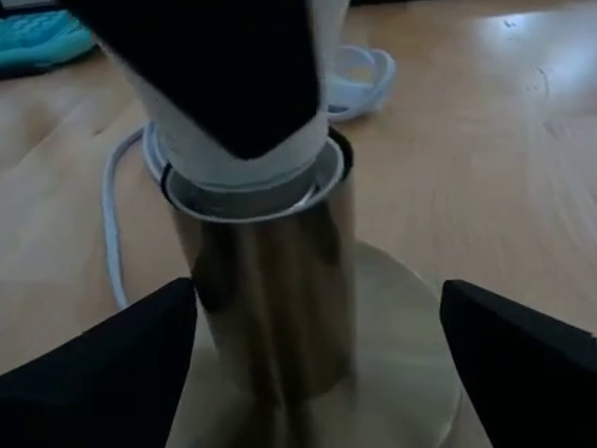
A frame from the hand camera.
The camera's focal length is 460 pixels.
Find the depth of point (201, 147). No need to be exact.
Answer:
Close to 3 in.
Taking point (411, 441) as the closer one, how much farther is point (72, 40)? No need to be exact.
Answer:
11 in behind.
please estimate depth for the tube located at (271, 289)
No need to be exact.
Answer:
Its depth is about 4 in.
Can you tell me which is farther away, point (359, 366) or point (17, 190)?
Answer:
point (17, 190)
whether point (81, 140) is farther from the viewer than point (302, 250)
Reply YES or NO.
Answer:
YES.
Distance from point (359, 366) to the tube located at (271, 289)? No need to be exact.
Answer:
Around 2 in.
